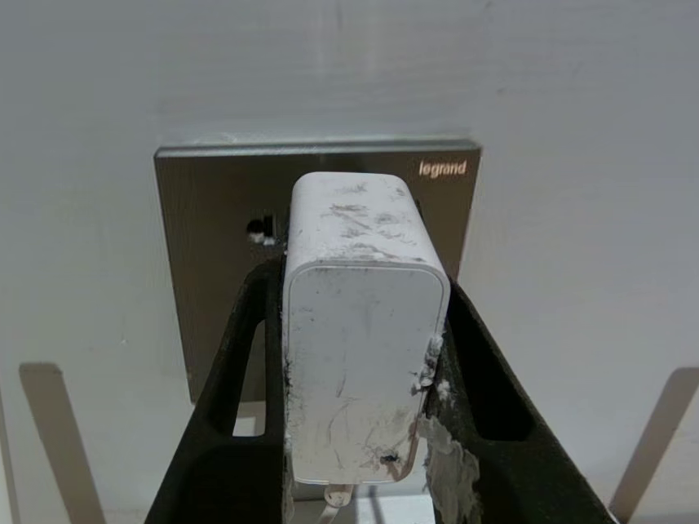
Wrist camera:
What's the end-to-end length of the adapter? Use inches.
Answer: The maximum extent of the adapter is roughly 3.0 inches.
2 inches of clearance, enough for the adapter? (yes/no)
Answer: Yes.
Ranking the wall socket and the adapter by distance from the camera, which comes out farther?
Answer: Of the wall socket and the adapter, the one with the larger depth is the wall socket.
